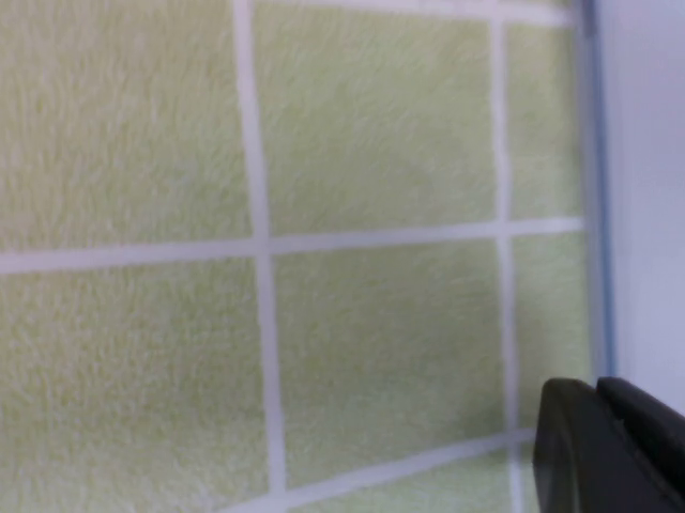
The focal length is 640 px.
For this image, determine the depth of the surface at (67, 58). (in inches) 3.8
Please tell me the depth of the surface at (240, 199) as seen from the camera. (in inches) 4.2
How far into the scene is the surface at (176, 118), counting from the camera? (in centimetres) 10.2
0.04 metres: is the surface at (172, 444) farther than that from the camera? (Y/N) Y
